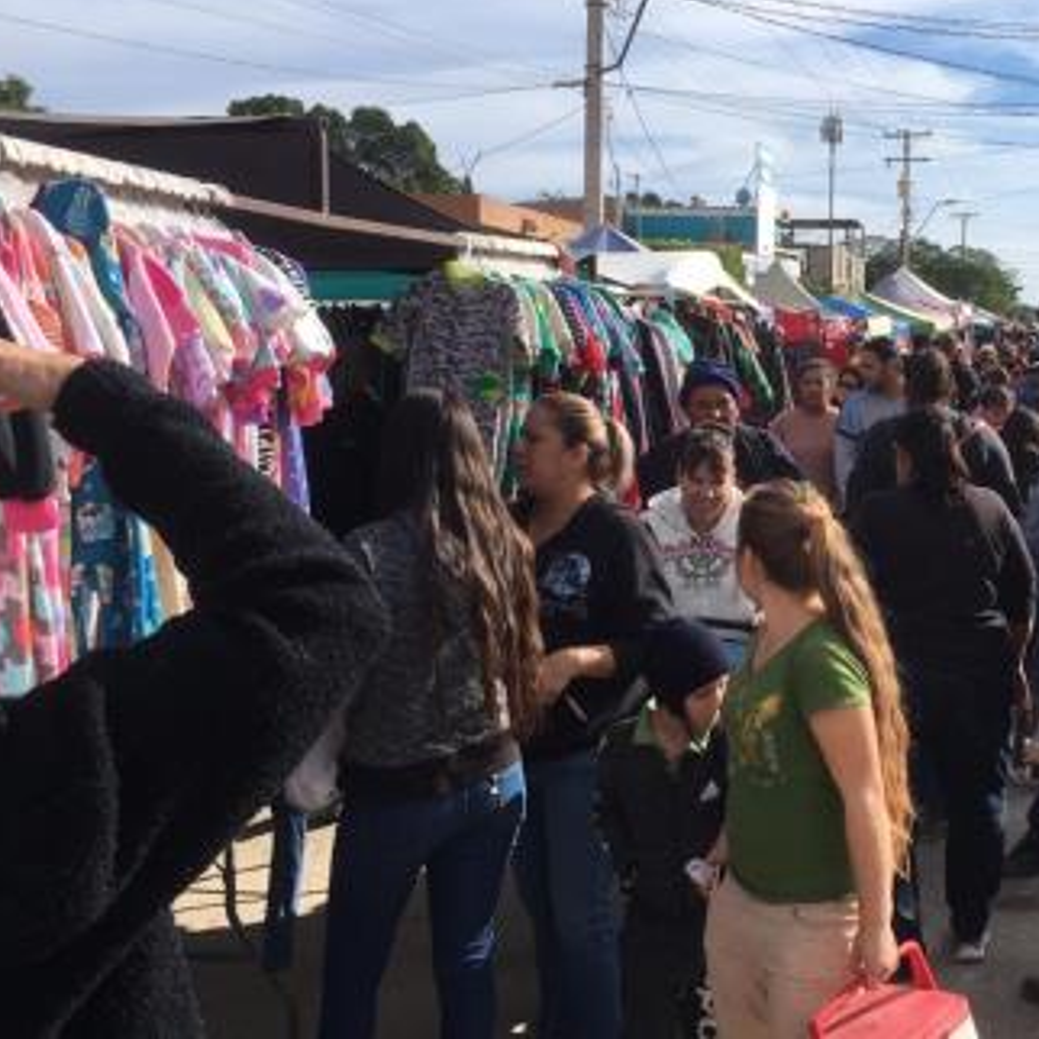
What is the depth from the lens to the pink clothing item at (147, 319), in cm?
335.0
